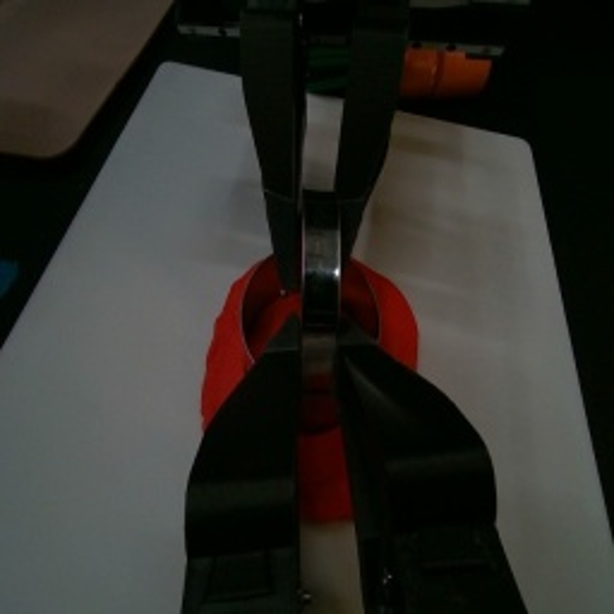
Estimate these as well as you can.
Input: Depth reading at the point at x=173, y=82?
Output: About 20.2 centimeters.
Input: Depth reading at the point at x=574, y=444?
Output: About 14.6 centimeters.
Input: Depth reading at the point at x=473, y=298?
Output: About 16.7 centimeters.
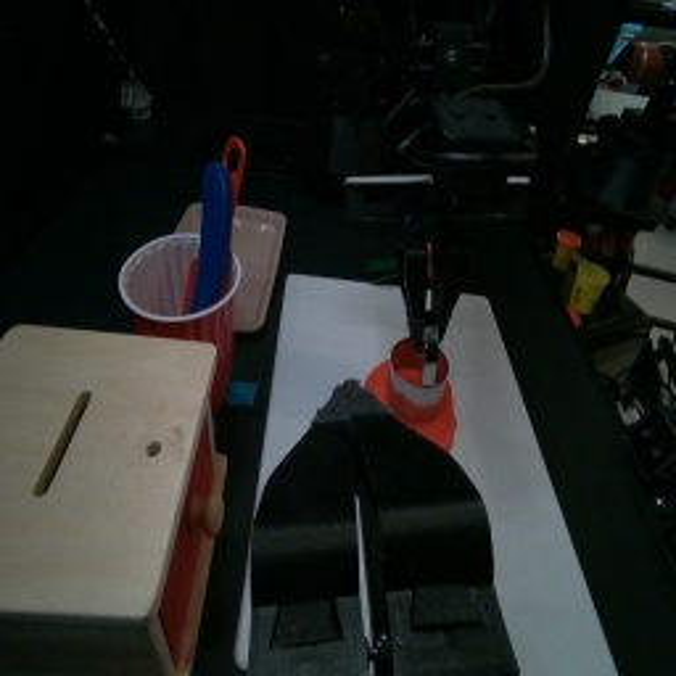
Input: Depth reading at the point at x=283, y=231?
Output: About 60.1 centimeters.
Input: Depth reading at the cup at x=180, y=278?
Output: About 39.7 centimeters.
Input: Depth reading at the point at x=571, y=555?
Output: About 35.7 centimeters.
